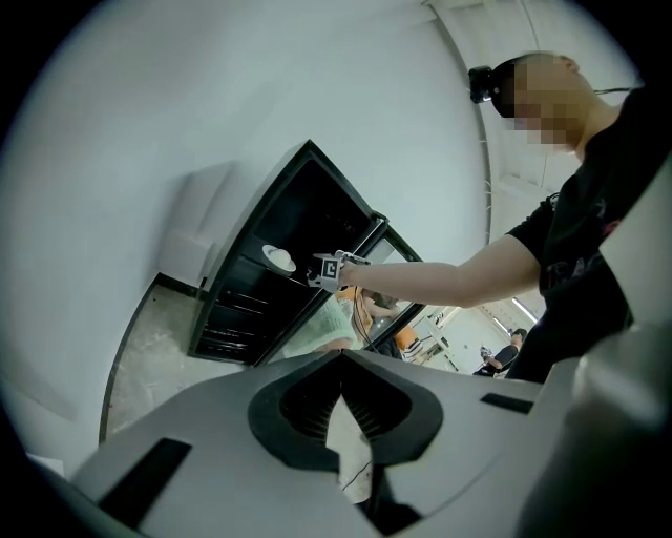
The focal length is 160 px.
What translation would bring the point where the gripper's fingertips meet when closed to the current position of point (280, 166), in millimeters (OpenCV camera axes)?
(-179, -363, 298)

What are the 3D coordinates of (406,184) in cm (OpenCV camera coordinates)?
(54.1, -68.4, 111.1)

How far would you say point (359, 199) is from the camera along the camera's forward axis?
49.5cm

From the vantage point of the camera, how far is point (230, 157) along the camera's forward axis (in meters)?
0.583

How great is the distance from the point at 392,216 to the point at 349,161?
0.583 m

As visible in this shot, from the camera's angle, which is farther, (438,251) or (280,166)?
(438,251)

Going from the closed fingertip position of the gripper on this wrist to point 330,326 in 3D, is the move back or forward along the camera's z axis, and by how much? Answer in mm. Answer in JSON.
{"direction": "forward", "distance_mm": 641}

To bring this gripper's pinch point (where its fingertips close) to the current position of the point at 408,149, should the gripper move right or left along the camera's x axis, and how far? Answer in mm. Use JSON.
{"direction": "right", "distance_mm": 508}

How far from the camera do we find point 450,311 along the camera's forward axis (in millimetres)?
3874

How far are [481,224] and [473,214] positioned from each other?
0.498 metres

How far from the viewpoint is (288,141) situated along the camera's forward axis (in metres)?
0.660

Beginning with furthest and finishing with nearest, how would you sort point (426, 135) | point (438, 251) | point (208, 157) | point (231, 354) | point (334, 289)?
point (438, 251) → point (426, 135) → point (231, 354) → point (208, 157) → point (334, 289)

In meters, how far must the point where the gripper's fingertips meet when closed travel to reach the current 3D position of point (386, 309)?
1.246

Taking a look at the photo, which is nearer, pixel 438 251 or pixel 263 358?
pixel 263 358

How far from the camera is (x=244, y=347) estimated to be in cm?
80.0

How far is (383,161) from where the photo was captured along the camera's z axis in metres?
0.934

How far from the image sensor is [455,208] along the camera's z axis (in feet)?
4.982

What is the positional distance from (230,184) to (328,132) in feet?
1.933

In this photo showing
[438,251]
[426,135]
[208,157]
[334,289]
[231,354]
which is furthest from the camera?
[438,251]

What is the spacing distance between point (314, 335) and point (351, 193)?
2.166 feet

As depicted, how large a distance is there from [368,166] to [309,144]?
731 millimetres

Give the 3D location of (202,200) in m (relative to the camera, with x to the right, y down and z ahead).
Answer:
(-0.699, -0.362, 0.626)

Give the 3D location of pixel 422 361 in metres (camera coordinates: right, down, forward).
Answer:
(1.282, 1.396, 2.062)

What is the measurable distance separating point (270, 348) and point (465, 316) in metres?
6.088

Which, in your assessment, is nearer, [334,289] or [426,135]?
[334,289]

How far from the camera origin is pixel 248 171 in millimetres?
665

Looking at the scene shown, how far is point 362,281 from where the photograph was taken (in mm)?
359
